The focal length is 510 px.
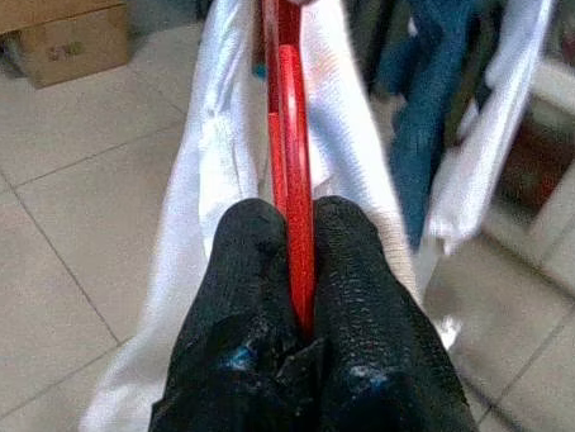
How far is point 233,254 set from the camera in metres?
0.076

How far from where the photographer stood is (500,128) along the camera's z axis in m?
0.525

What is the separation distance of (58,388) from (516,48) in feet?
3.001

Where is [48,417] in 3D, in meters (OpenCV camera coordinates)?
(-0.423, 0.356, 0.902)

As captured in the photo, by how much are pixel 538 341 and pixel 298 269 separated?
4.124 feet

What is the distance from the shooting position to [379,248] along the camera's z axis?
79 millimetres

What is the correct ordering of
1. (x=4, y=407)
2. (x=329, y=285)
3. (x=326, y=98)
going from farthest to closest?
(x=4, y=407), (x=326, y=98), (x=329, y=285)

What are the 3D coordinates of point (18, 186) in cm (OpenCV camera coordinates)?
(-68.7, -7.4, 126.7)

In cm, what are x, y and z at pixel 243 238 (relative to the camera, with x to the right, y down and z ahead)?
(-0.7, 0.3, 7.8)

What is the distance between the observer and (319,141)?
0.418ft

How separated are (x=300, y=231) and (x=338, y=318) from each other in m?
0.016

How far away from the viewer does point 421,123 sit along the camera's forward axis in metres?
0.580

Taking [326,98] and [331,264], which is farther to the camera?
[326,98]

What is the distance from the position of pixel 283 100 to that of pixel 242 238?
0.080 feet

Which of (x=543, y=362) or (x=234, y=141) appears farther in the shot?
(x=543, y=362)

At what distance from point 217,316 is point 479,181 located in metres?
0.532

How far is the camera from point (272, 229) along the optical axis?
8.0cm

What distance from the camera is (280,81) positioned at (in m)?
0.086

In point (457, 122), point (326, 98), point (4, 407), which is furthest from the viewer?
point (4, 407)

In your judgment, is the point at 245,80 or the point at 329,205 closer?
the point at 329,205

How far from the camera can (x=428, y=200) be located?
2.014ft

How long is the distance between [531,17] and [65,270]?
1006 millimetres

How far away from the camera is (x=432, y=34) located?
0.566 m
